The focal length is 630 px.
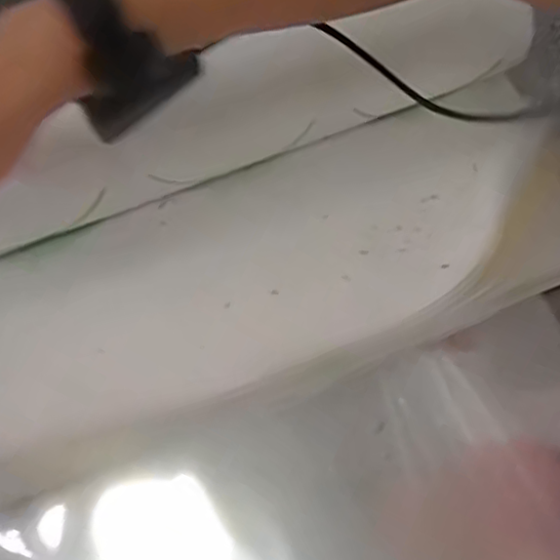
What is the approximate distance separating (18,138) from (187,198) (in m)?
0.182

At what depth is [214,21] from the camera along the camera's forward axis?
0.335m

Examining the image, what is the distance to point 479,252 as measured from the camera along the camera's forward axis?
474mm

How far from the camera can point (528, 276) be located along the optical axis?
47.4 centimetres

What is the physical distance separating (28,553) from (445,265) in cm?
36.5

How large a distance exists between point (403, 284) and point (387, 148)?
11.0 centimetres

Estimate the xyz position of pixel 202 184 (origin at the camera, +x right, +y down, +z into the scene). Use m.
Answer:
(-0.057, -0.070, 0.513)

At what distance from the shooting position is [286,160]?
0.511m

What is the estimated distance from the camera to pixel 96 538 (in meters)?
0.444

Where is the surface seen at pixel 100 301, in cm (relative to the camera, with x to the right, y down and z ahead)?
(-12.8, 1.8, 47.6)

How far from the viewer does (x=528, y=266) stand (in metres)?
0.473

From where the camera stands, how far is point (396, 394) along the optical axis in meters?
0.478

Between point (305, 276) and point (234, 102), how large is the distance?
0.447 ft

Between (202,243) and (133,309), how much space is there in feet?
0.233

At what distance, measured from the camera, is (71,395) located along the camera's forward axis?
45.0 centimetres

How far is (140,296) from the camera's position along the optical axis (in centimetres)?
47.8

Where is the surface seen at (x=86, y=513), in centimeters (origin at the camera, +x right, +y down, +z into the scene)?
(-13.7, 16.8, 44.7)

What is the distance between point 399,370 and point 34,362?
262 millimetres
